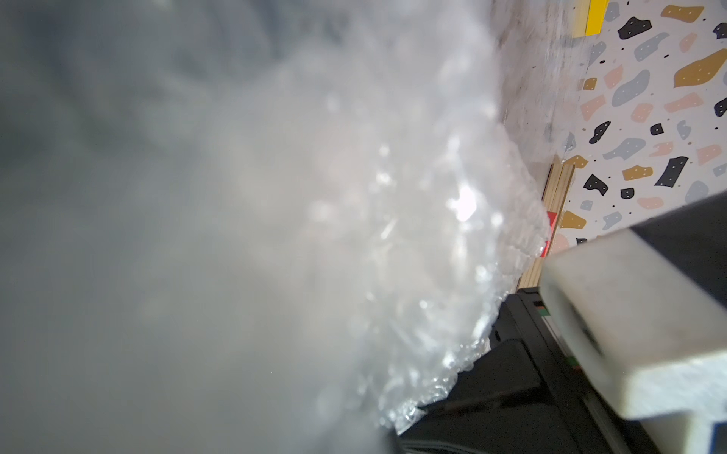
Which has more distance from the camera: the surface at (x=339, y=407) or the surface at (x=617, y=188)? the surface at (x=617, y=188)
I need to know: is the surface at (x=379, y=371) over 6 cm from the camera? yes
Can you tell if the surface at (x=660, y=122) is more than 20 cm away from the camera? yes
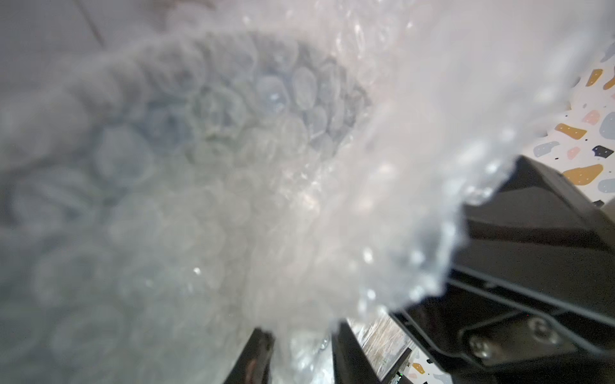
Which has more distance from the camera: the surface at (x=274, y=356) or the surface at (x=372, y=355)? the surface at (x=372, y=355)
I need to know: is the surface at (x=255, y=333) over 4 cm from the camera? yes
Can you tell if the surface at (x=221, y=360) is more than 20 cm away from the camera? no
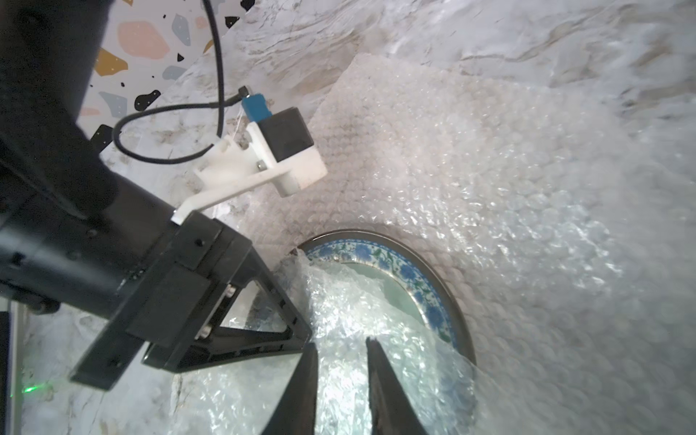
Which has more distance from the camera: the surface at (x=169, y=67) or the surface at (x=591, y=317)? the surface at (x=169, y=67)
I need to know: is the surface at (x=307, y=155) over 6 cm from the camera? yes
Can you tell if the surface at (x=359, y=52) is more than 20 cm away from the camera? yes
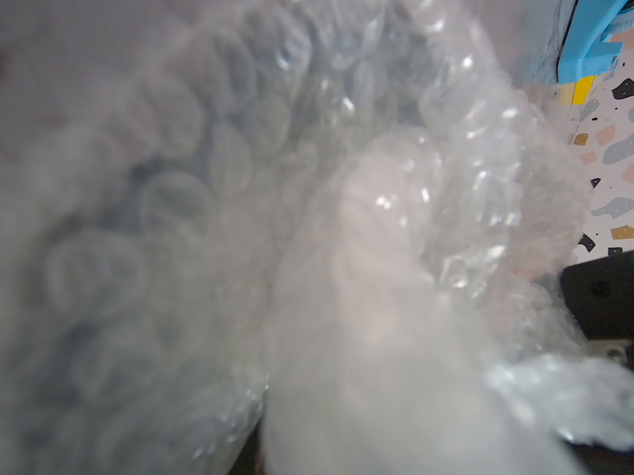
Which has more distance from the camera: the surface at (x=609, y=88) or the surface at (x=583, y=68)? the surface at (x=609, y=88)
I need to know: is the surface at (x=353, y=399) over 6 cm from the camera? yes
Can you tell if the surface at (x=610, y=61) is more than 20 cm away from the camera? yes
